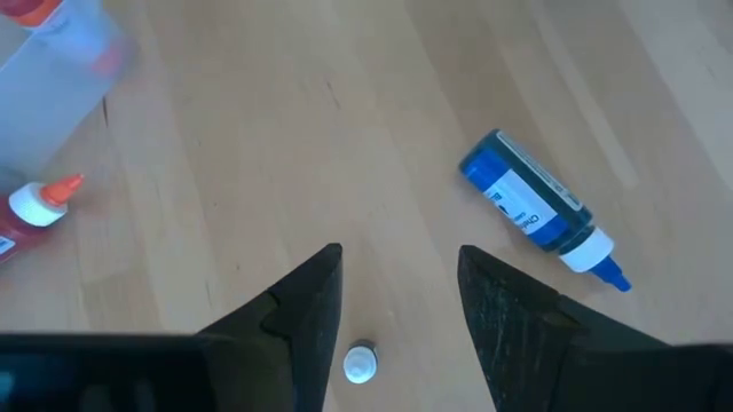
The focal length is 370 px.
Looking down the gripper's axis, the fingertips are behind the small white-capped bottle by 6.3 centimeters.
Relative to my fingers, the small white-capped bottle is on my left.
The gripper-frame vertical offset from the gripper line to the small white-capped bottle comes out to 9.5 centimeters down.
